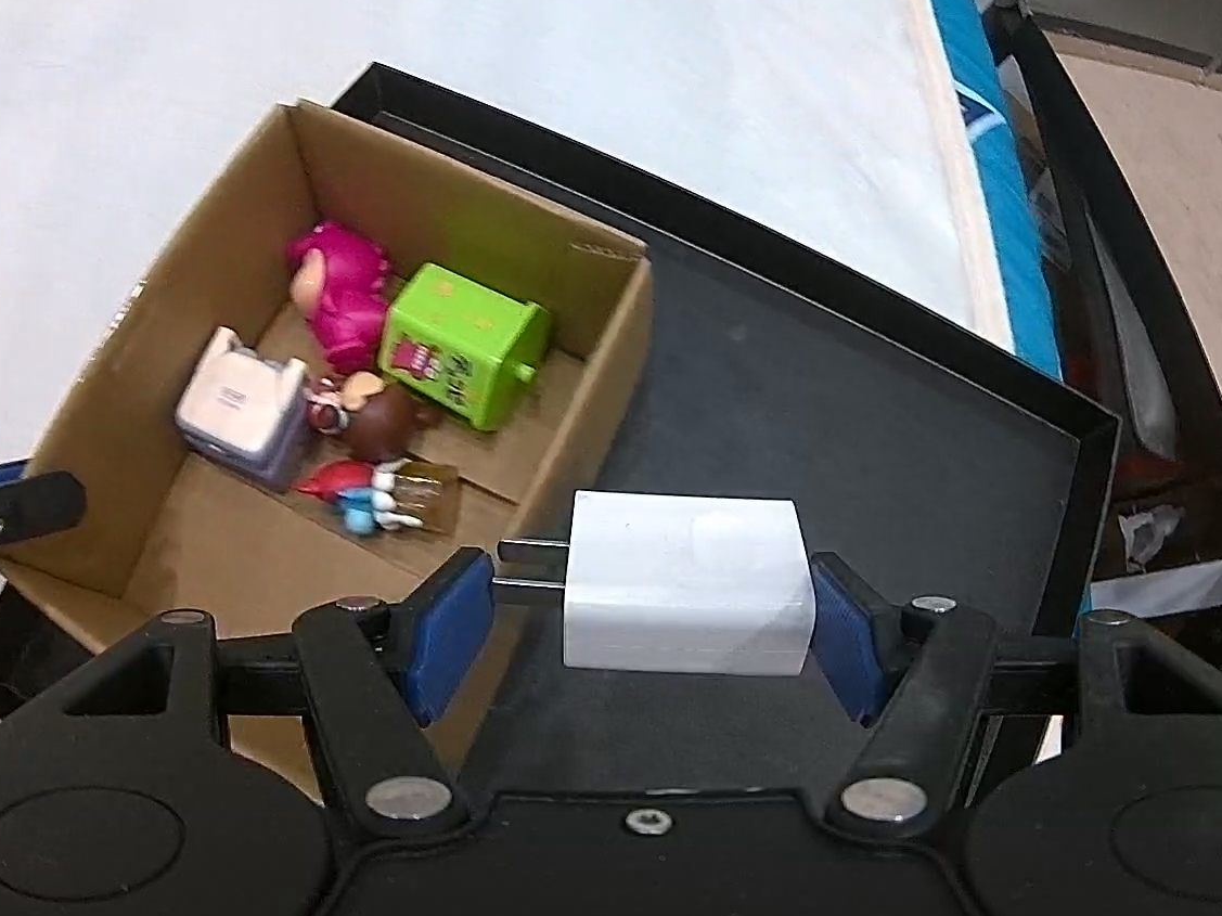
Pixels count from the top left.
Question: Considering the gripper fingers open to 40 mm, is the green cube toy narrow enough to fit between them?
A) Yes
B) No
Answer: B

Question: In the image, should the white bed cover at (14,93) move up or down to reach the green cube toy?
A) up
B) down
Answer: B

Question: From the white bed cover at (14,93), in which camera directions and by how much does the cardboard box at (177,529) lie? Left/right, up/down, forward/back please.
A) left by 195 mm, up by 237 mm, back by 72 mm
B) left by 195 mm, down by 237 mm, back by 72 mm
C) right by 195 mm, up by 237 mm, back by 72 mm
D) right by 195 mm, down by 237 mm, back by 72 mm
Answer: D

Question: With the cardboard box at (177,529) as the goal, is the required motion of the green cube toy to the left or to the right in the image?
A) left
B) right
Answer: A

